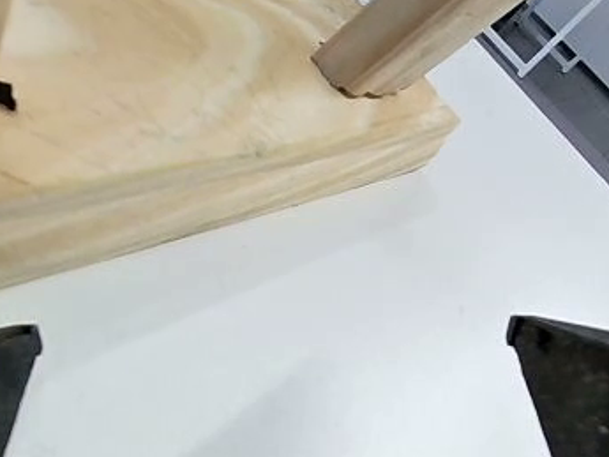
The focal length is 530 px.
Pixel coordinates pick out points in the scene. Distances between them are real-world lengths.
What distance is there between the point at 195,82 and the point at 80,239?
54 mm

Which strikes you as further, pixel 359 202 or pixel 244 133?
pixel 359 202

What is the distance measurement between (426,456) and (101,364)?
0.091 metres

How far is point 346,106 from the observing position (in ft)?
0.606

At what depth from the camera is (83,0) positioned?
5.44 inches

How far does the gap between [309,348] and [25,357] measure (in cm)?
8.0

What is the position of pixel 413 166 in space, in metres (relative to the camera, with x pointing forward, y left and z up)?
(0.243, -0.049, 0.027)

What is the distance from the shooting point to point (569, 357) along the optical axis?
8.2 centimetres

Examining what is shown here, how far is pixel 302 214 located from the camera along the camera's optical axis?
0.182 meters

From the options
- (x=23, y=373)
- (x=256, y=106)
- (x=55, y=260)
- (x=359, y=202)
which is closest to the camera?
(x=23, y=373)

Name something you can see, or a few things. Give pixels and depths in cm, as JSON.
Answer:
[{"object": "seat board", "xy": [142, 145], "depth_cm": 11.8}]

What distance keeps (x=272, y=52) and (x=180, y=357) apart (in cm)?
10.7

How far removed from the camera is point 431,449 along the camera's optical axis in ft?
0.485

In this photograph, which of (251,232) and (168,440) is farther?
(251,232)

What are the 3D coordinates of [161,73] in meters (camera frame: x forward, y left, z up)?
(0.138, 0.036, 0.039)

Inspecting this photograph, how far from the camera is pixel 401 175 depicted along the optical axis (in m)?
0.238

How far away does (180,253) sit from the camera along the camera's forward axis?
14.1 centimetres

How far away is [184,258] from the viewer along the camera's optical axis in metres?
0.140
